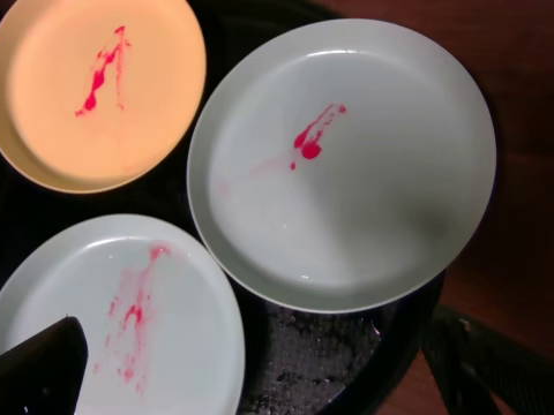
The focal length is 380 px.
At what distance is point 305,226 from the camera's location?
0.244 metres

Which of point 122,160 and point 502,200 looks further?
point 122,160

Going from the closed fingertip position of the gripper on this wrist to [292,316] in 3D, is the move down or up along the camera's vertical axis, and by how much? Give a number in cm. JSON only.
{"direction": "down", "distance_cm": 3.6}

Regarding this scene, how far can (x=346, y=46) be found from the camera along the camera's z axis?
0.248m

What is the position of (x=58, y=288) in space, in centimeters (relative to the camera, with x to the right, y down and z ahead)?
(-16.0, 6.0, 26.1)

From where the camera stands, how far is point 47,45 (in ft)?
0.970

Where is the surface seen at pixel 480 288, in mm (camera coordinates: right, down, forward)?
(120, 48, 231)

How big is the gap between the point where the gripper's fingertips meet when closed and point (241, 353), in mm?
140

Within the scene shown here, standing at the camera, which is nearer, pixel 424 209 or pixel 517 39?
pixel 424 209

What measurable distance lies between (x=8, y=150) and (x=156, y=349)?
19.1 centimetres

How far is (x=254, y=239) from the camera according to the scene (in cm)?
25.1

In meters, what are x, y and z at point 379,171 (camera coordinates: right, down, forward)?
(0.062, -0.022, 0.237)

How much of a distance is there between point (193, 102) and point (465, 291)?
0.218 meters

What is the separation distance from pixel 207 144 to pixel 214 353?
14.0 centimetres

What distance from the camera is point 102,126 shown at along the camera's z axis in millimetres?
285

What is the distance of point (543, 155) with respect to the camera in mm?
244

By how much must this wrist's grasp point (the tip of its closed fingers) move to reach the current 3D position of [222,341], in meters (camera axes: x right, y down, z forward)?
(-0.027, 0.052, 0.143)

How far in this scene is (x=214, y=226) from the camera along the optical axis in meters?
0.252

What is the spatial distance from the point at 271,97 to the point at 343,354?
6.88 inches

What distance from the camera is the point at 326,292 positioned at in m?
0.231

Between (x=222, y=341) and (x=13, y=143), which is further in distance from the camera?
(x=13, y=143)

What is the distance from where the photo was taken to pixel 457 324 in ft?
0.280

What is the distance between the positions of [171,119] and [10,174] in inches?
5.92

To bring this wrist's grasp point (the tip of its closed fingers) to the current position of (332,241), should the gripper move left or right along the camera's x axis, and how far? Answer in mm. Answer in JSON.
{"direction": "right", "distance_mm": 43}

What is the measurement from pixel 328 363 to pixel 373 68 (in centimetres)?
18.7
